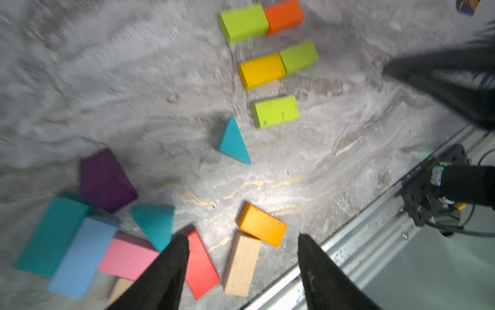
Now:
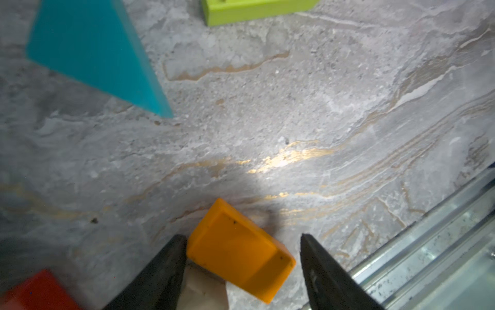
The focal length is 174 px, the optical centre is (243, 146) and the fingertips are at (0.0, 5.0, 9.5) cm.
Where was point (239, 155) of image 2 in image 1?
[268, 179]
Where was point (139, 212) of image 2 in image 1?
[229, 203]
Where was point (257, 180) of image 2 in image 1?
[276, 190]
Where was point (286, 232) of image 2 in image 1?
[289, 216]
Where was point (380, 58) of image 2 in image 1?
[326, 135]
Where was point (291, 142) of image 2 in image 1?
[289, 173]
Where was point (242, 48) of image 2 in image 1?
[269, 135]
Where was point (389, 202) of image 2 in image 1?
[339, 203]
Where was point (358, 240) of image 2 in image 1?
[326, 223]
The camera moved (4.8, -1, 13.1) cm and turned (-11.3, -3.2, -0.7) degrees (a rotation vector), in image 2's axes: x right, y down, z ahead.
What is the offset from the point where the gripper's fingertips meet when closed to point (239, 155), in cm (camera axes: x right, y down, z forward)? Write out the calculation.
Same point in image 1: (268, 179)
Lens distortion: small
Corrected for the turn = (268, 179) rotated by (11.3, 3.2, 0.7) degrees = (277, 145)
Disparity in x = 277 - 239 = 38 px
Pixels from centre = 277 - 243 = 34 px
Depth = (focal length · move right - pixels from centre · move ahead) / disparity = (174 · 4.8 - 34 · 13.1) / 38 = (835.2 - 445.4) / 38 = 389.8 / 38 = 10.3 cm
Right of the camera = (x - centre x) · depth / focal length = (239 - 243) · 10.3 / 174 = -0.2 cm
Down from the camera = (y - centre y) · depth / focal length = (155 - 146) · 10.3 / 174 = 0.5 cm
From the fingertips = (right, down, depth) - fingertips = (-0.2, 0.5, 10.3) - (0.0, 5.0, 9.5) = (-0.2, -4.5, 0.8) cm
Between the fingers? no
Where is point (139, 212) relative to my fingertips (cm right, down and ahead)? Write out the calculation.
Same point in image 1: (229, 203)
Lens distortion: small
Corrected for the turn = (229, 203) rotated by (11.3, 3.2, 0.7) degrees = (239, 167)
Disparity in x = 239 - 139 = 100 px
Pixels from centre = 239 - 243 = -4 px
Depth = (focal length · move right - pixels from centre · move ahead) / disparity = (174 · 4.8 - (-4) · 13.1) / 100 = (835.2 - (-52.4)) / 100 = 887.6 / 100 = 8.9 cm
Right of the camera ≈ -5.3 cm
Down from the camera ≈ 3.2 cm
From the fingertips = (right, down, depth) - fingertips = (-5.3, 3.2, 8.9) - (0.0, 5.0, 9.5) = (-5.3, -1.8, -0.6) cm
Between the fingers? no
